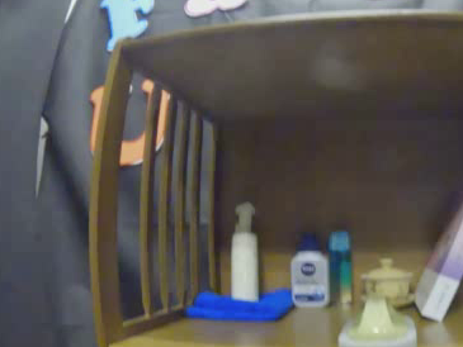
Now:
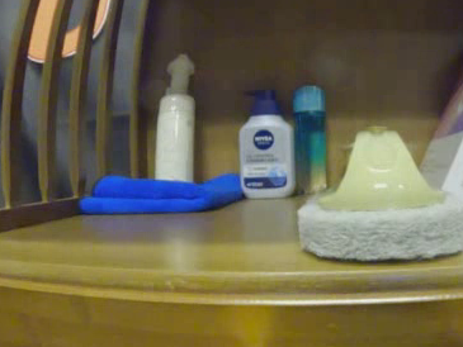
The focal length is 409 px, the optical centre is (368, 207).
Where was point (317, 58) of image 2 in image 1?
[344, 202]
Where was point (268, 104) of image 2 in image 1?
[311, 243]
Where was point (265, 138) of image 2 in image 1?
[309, 268]
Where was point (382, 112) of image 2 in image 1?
[391, 246]
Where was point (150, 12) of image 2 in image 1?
[218, 156]
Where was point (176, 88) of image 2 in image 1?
[243, 226]
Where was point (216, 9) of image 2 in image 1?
[268, 159]
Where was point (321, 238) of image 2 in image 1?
out of view
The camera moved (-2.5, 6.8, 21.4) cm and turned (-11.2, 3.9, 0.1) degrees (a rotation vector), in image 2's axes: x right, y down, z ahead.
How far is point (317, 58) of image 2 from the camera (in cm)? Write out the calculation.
In image 1: (344, 202)
Lens distortion: too large to triangulate
Depth by eye ~ 47.3 cm
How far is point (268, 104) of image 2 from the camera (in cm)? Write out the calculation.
In image 1: (311, 243)
Lens distortion: too large to triangulate
Depth by eye ~ 44.1 cm
